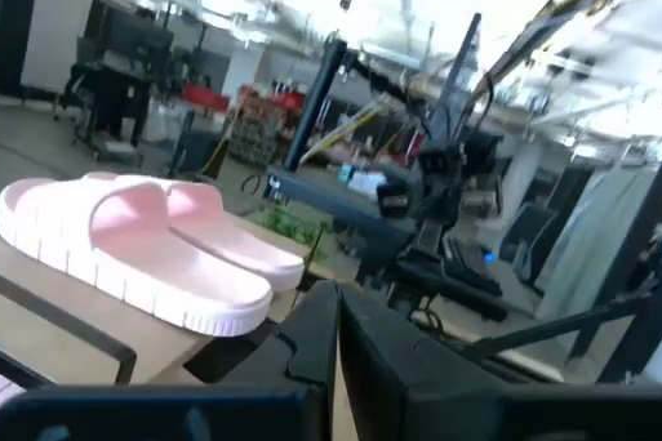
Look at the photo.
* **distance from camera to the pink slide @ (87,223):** 31 centimetres
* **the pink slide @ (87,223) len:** 24 centimetres
